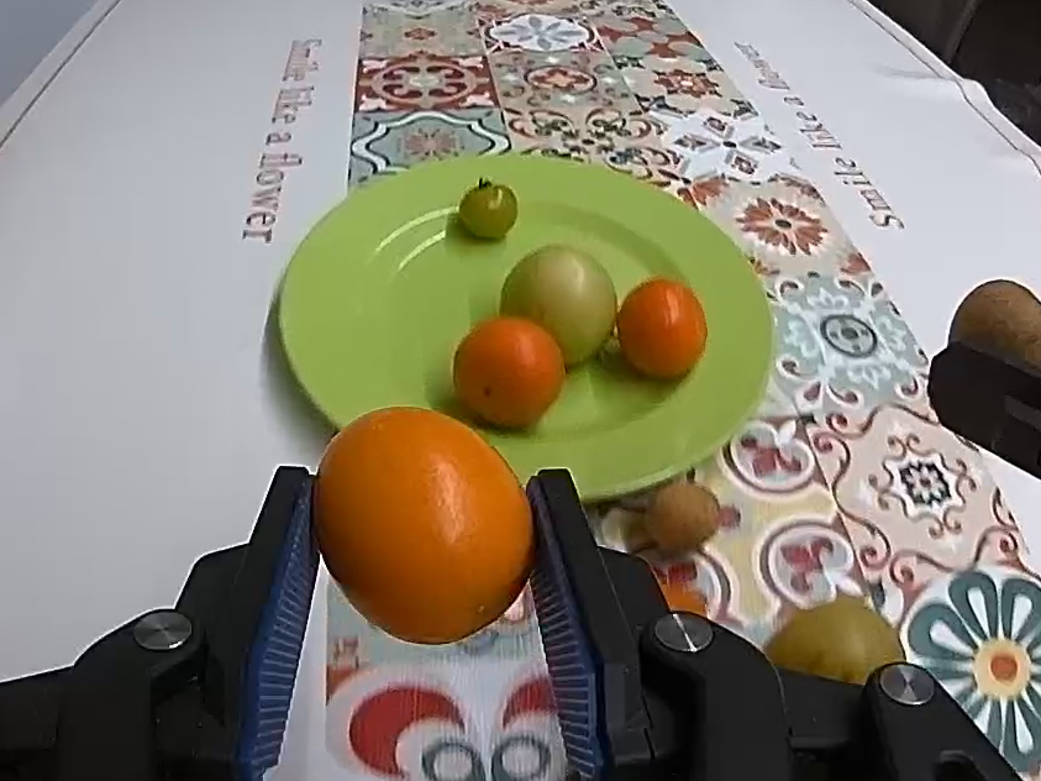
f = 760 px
Planning a pinch grasp on the orange located at <419, 514>: how wide is it? No need to be exact.
To grasp the orange located at <419, 514>, the gripper must open about 3 cm.
Find the distance between the orange located at <419, 514> and the green plate located at <384, 286>. No need to be exact.
The 3D distance between the orange located at <419, 514> and the green plate located at <384, 286> comes to 26 cm.
Which of the green plate located at <384, 286> and the orange located at <419, 514> is at the front, depth-wise?
Of the green plate located at <384, 286> and the orange located at <419, 514>, the lower depth value goes to the orange.
